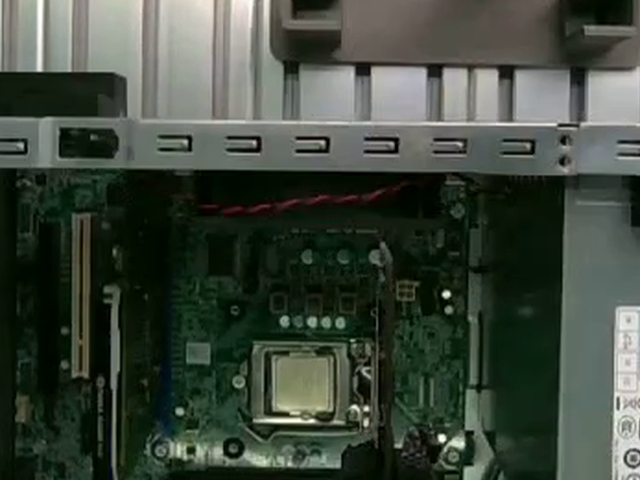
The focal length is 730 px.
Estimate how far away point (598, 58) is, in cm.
39.9
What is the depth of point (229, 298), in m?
0.393
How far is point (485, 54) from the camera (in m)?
0.399
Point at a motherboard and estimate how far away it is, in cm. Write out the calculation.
Pixel: (200, 327)
Edges: (17, 385), (466, 395)
Apparent size = √((466 − 17)² + (395 − 385)²) = 449 px
Real size ≈ 24.1 cm
Depth = focal length × real size ÷ apparent size = 730 × 24.1 ÷ 449 = 39.2 cm
